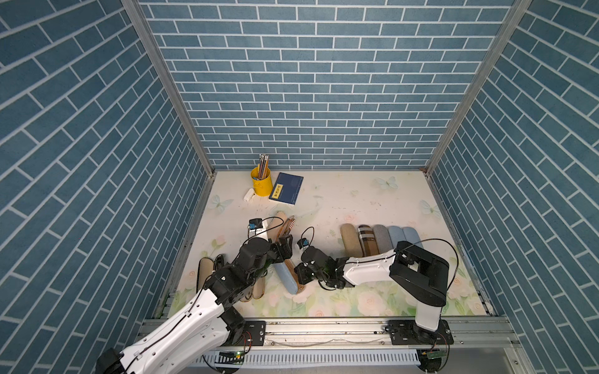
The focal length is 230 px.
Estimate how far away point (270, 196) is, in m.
1.105
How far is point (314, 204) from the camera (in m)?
1.093
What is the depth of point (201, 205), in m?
1.127
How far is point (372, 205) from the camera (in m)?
1.097
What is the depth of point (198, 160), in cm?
115.9
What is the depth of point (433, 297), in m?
0.462
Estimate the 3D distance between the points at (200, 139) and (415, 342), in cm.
119.6
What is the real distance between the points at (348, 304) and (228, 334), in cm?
40.7
